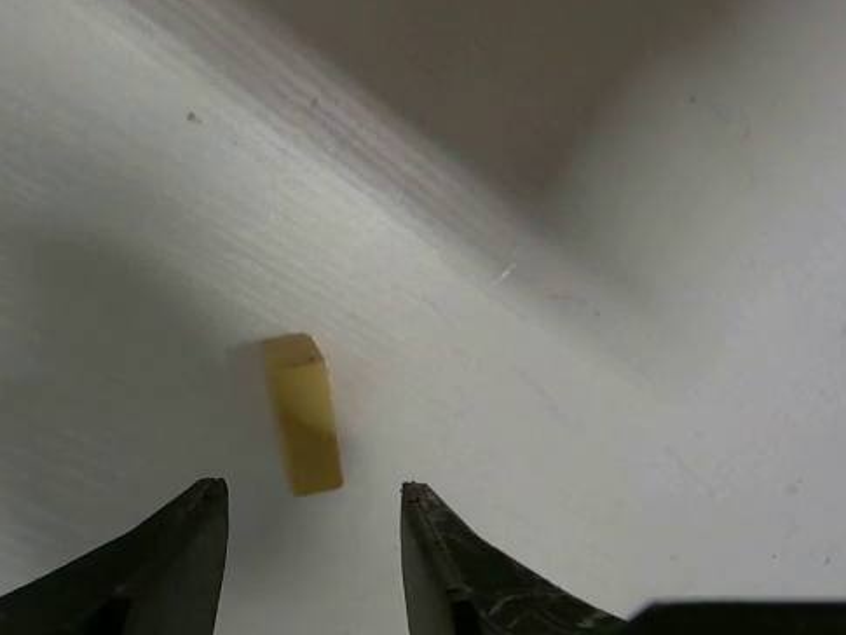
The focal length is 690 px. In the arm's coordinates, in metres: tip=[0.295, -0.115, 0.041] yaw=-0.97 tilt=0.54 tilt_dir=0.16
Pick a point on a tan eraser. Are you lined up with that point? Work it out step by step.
Tan eraser: pixel (297, 370)
Where the gripper would land: (306, 486)
Gap right in the picture ≈ -0.001 m
Gap up in the picture ≈ 0.026 m
Picture right, in the arm's axes = (cos(yaw), sin(yaw)) = (cos(-0.97), sin(-0.97)) = (0.565, -0.825)
Picture up, in the arm's axes = (-sin(yaw), cos(yaw)) = (0.825, 0.565)
Move = gap right × picture right + gap up × picture up = -0.001 × (0.565, -0.825) + 0.026 × (0.825, 0.565) = (0.021, 0.016) m
Target = tip + move = (0.295, -0.115) + (0.021, 0.016) = (0.316, -0.099) m
Distance to move = √(0.021² + 0.016²) = 0.026 m
Lined up (within 0.02 m)? 0.026 ≥ 0.02, so no
